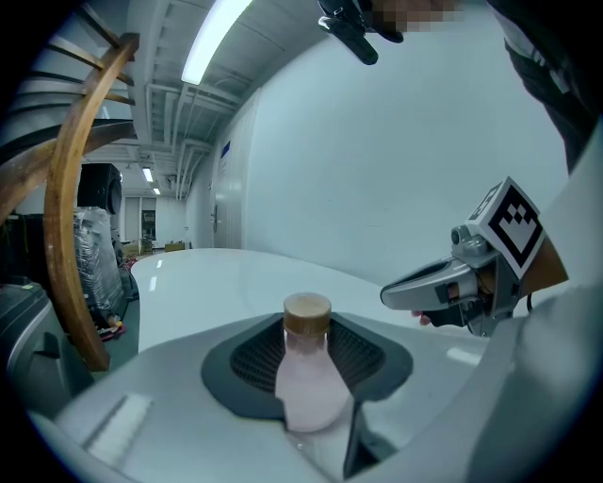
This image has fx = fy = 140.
- What's the distance between point (234, 119) and point (191, 145) in centimeters? Tell me briefly.
- Straight-line distance, point (234, 119) to point (191, 145): 112.1 centimeters.
- Taking point (391, 316) as the closer one, how much farther is point (201, 126) in centimeters? Tell me briefly.
- How much farther point (201, 126) is than point (391, 316) from the camera: 126.2 centimeters.
- Which has the larger distance to the camera, point (175, 212) or point (330, 200)? Tell me briefly.
- Seen from the camera, of point (175, 212) and point (330, 200) the further one is point (175, 212).
